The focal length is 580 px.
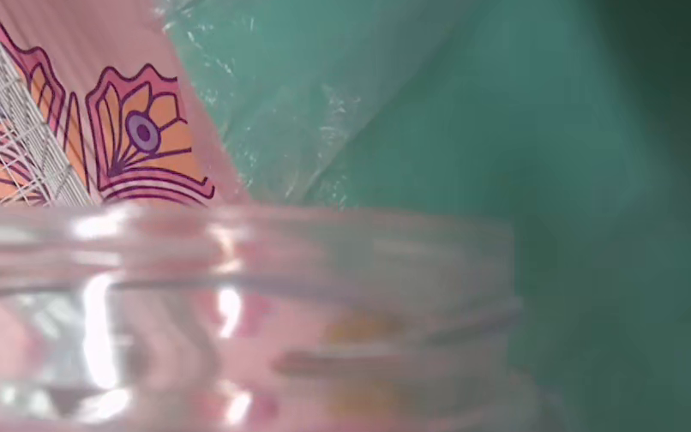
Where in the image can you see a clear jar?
(185,371)

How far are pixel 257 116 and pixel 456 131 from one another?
0.274 ft

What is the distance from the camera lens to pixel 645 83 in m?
0.30

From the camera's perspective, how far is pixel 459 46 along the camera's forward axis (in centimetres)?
26.3

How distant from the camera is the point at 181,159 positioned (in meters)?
0.35

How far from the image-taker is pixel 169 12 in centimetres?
20.7

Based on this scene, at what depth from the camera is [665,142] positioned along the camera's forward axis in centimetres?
28.9

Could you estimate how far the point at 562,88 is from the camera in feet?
0.94

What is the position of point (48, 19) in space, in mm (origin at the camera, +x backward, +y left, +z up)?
(-322, 179, 113)

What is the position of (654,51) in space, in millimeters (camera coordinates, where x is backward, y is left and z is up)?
(-304, -126, 66)

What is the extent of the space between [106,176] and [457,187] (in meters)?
0.20

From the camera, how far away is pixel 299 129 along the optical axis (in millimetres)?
234

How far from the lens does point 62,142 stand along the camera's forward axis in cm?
32.4
